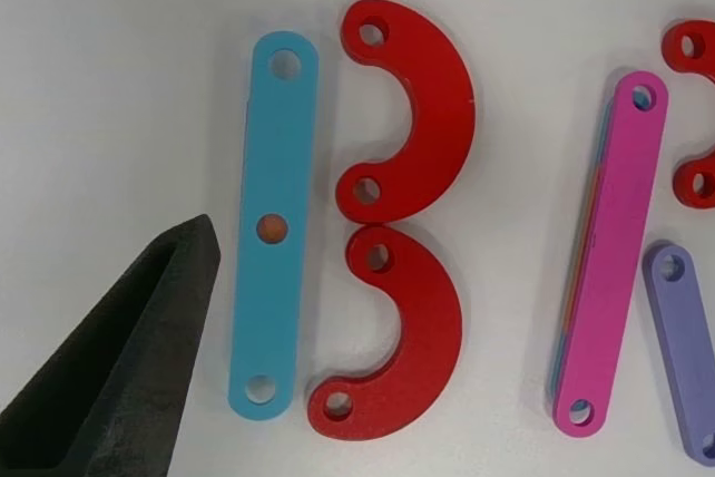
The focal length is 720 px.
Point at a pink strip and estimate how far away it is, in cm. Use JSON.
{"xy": [634, 125], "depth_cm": 25.2}
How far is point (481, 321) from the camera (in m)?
0.254
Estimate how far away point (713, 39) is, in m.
0.263
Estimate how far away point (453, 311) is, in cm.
24.3
